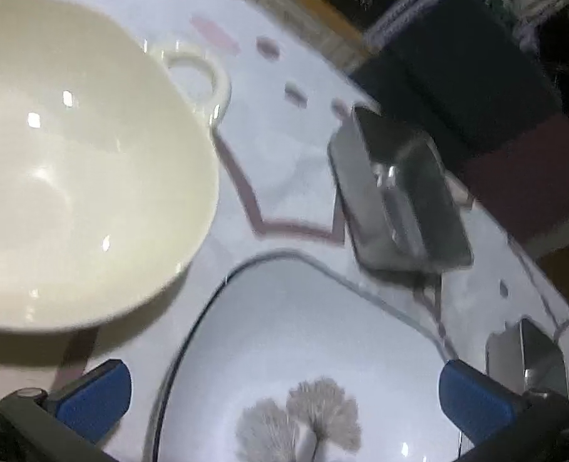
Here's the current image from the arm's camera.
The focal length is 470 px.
Question: Which is nearer to the camera, would you say: the spot at pixel column 549, row 439 or the spot at pixel column 7, row 67? Reply in plain English.
Answer: The spot at pixel column 549, row 439 and the spot at pixel column 7, row 67 differ in depth, and the closer of them is the spot at pixel column 549, row 439.

Question: In terms of depth, which comes first from the camera: the spot at pixel column 529, row 97 or the spot at pixel column 191, row 115? Reply in plain English.
Answer: The spot at pixel column 529, row 97 and the spot at pixel column 191, row 115 differ in depth, and the closer of them is the spot at pixel column 191, row 115.

Question: Please tell me the depth of the spot at pixel column 469, row 47 as seen from the camera. Use centimetres. Reply in plain English.
Answer: From the viewpoint of this photo, the spot at pixel column 469, row 47 is 94.6 centimetres away.

Question: does the spot at pixel column 489, row 210 sit closer to the lens than the spot at pixel column 360, row 251 does
Answer yes or no.
Answer: no

Question: I'd like to know the distance between the spot at pixel column 360, row 251 and the spot at pixel column 469, row 47. Use centimetres. Reply in plain English.
Answer: Measured point to point, the spot at pixel column 360, row 251 and the spot at pixel column 469, row 47 are 83.6 centimetres apart.

